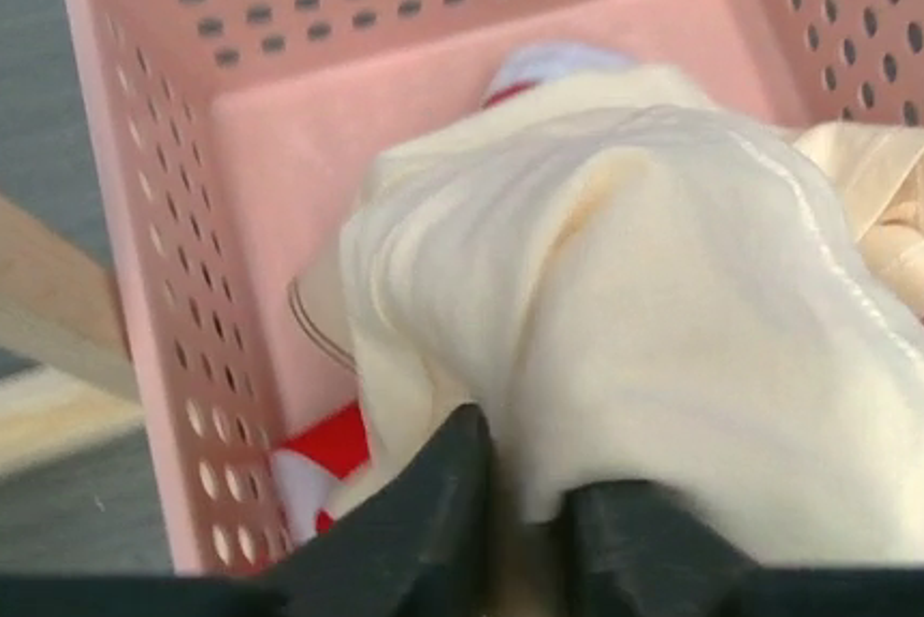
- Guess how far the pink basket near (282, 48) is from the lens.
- Approx. 29.2 cm
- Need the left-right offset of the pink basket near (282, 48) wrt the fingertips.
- Left 7.8 cm
